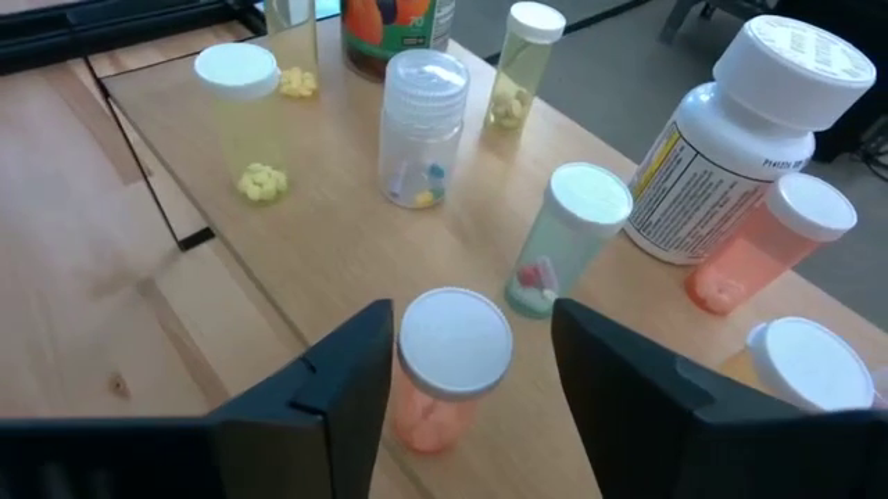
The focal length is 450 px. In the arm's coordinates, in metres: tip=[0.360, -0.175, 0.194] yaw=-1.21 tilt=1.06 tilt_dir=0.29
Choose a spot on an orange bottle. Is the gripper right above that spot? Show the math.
Orange bottle: at (447, 368)
Where the gripper would land: (484, 323)
Error right in the image ≈ -0.010 m
Error up in the image ≈ -0.014 m
Image right, in the arm's axes = (cos(yaw), sin(yaw)) = (cos(-1.21), sin(-1.21)) = (0.353, -0.936)
Image up, in the arm's axes = (-sin(yaw), cos(yaw)) = (0.936, 0.353)
Move = error right * image right + error up * image up = -0.010 * (0.353, -0.936) + (-0.014) * (0.936, 0.353) = (-0.017, 0.004) m
Target = tip + move = (0.360, -0.175) + (-0.017, 0.004) = (0.343, -0.171) m
Length of the move = sqrt((-0.017)^2 + 0.004^2) = 0.017 m
Lined up (within 0.02 m)? 0.017 < 0.02, so yes
